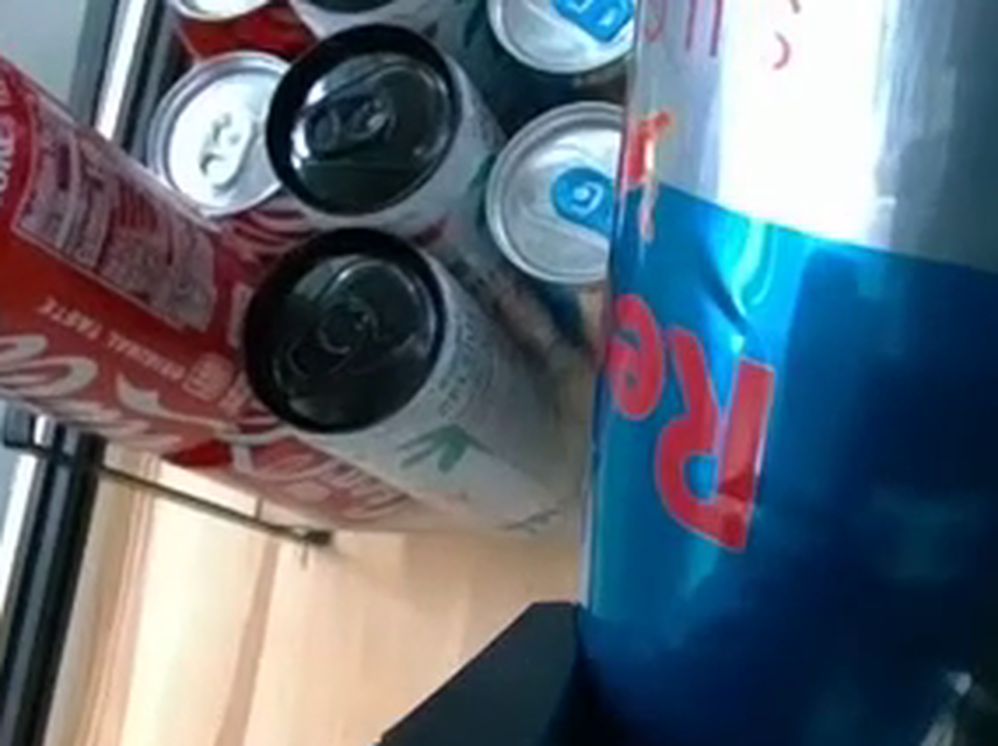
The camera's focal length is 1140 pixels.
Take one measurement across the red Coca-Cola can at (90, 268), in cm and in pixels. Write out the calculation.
True size ≈ 6.3 cm
Opposite edges: (36, 412), (132, 160)
Apparent size = √((132 - 36)² + (412 - 160)²) = 270 px
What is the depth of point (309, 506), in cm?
39.2
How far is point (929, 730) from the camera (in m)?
0.08
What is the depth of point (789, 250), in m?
0.07
